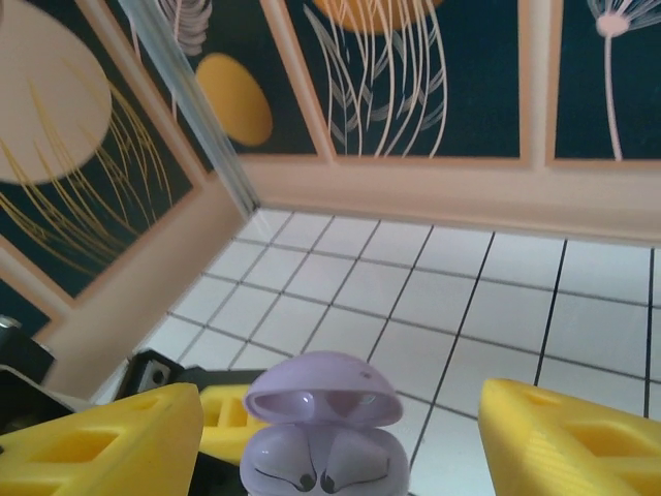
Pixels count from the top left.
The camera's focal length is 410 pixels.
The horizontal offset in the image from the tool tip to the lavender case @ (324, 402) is 0.004 m left.
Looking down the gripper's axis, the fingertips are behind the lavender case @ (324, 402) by 0.017 m.
